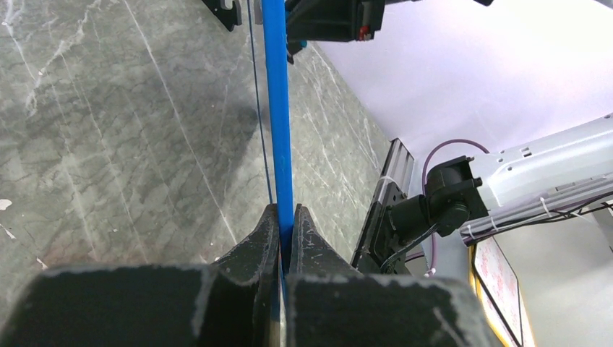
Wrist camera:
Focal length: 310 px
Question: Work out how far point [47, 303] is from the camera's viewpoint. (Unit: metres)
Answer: 0.032 m.

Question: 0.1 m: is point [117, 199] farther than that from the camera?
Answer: Yes.

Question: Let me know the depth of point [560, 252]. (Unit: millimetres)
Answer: 859 mm.

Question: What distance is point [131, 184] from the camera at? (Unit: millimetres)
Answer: 241 mm.

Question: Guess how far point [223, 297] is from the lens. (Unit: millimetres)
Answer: 39 mm.

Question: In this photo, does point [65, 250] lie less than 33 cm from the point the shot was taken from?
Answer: Yes.

